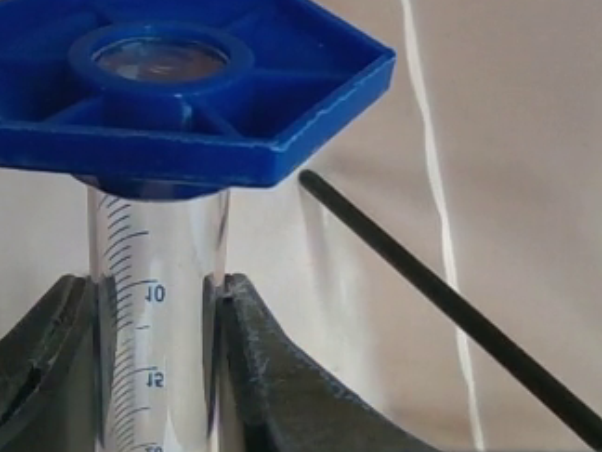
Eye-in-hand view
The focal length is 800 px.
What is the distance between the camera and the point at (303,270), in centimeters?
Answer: It's about 25.2 cm away.
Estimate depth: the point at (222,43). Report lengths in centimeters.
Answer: Approximately 11.1 cm.
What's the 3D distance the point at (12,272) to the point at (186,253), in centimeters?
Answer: Straight line: 9.7 cm.
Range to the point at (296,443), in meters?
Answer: About 0.076 m.
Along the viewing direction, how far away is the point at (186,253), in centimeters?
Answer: It's roughly 11.3 cm from the lens.
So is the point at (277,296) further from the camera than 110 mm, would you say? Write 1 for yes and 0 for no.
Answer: 1
